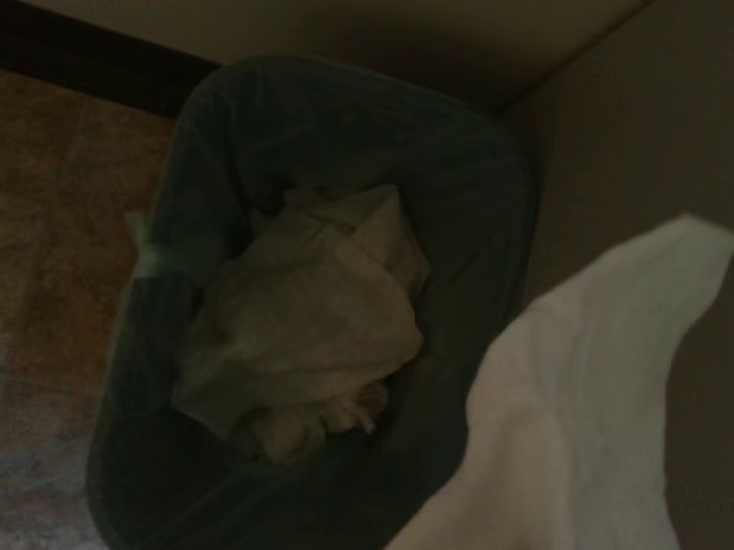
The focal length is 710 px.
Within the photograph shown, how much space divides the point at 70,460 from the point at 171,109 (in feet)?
1.42

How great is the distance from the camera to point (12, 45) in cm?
84.4

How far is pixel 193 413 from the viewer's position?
634mm

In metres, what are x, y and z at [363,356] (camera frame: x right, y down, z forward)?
(-0.003, 0.076, 0.666)

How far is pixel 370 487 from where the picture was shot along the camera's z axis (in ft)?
2.14

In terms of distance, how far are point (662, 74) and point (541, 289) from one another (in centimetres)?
15.9

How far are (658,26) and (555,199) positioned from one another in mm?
131

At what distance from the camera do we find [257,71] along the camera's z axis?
0.51m

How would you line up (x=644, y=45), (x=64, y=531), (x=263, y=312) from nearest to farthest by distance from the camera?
(x=644, y=45)
(x=263, y=312)
(x=64, y=531)

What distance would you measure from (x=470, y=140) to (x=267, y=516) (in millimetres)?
340

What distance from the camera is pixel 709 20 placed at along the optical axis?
0.38 m

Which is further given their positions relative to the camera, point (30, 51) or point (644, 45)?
point (30, 51)

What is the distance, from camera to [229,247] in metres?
0.70

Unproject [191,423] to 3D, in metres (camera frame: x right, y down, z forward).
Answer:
(-0.158, 0.134, 0.645)

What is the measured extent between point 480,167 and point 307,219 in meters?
0.21

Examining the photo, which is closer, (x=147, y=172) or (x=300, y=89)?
(x=300, y=89)

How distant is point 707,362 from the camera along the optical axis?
0.33 m

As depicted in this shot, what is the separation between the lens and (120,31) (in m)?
0.75

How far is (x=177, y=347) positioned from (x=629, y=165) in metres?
0.39

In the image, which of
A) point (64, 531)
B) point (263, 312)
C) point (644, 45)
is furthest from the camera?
point (64, 531)

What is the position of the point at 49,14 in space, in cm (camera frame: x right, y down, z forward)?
(-35.6, -29.2, 81.0)

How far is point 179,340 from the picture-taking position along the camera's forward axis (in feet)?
2.01

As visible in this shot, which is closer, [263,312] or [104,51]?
[263,312]
